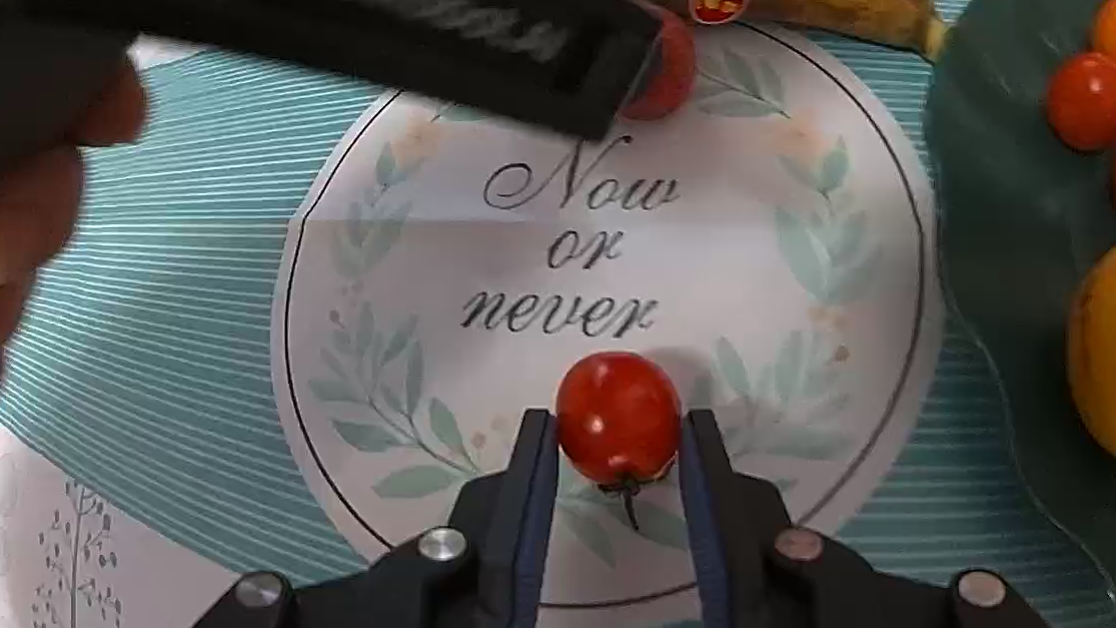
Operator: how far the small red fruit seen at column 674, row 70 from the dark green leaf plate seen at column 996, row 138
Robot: 0.093 metres
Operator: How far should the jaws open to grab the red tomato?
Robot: 0.029 metres
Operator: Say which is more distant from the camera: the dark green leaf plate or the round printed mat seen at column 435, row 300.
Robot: The round printed mat
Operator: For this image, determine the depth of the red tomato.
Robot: 0.118 metres
